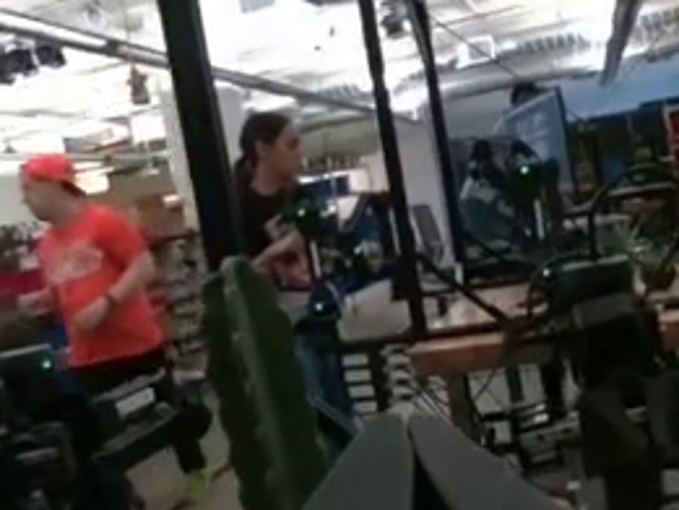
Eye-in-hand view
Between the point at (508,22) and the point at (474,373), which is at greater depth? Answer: The point at (508,22) is more distant.
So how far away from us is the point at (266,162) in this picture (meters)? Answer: Maybe 2.64m.
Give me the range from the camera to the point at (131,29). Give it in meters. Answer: Looks like 4.91m.
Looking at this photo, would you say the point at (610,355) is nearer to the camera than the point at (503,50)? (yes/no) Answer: Yes.
